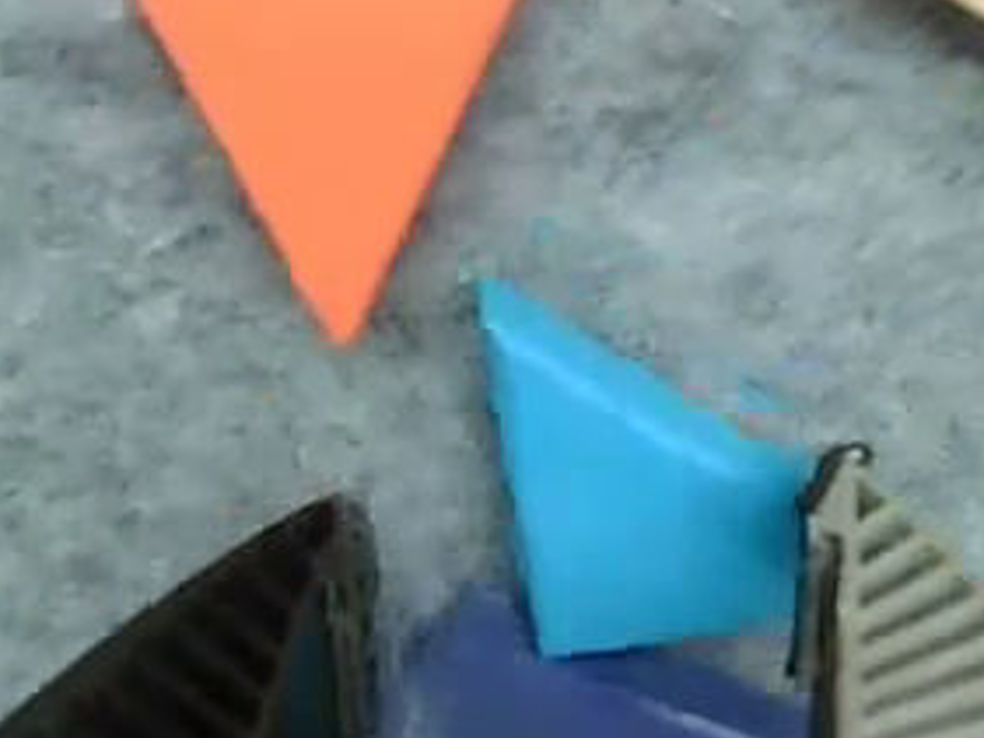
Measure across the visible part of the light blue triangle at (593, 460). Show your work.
Physical size ≈ 2.0 cm
Edge pixels: (505, 473), (754, 439)
Size in pixels = √((754 − 505)² + (473 − 439)²) = 251 px
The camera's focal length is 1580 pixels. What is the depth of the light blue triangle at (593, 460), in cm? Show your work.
Distance from the camera = focal length × physical size ÷ size in pixels = 1580 × 2.0 ÷ 251 = 12.6 cm
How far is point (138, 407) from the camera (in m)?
0.13
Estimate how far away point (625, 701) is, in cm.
13.4
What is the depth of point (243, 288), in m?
0.12
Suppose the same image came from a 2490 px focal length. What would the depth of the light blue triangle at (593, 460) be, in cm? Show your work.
Distance from the camera = focal length × physical size ÷ size in pixels = 2490 × 2.0 ÷ 251 = 19.8 cm
